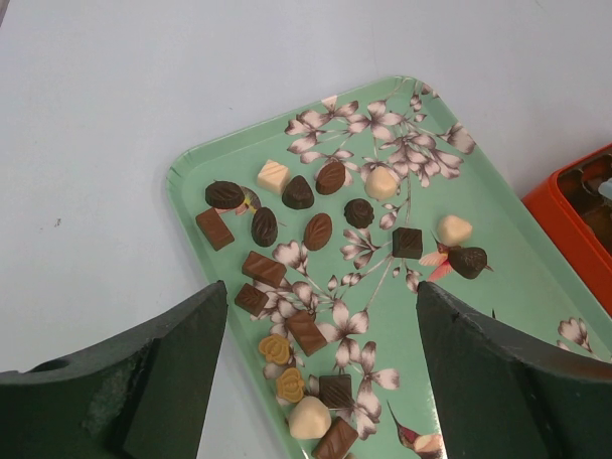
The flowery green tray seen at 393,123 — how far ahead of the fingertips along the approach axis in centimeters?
29.6 cm
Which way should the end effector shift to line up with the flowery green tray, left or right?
right
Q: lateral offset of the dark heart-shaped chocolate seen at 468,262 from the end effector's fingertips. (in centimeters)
right by 13.3 cm
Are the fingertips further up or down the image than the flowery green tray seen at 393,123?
down
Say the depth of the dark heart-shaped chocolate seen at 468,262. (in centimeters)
36.0 cm
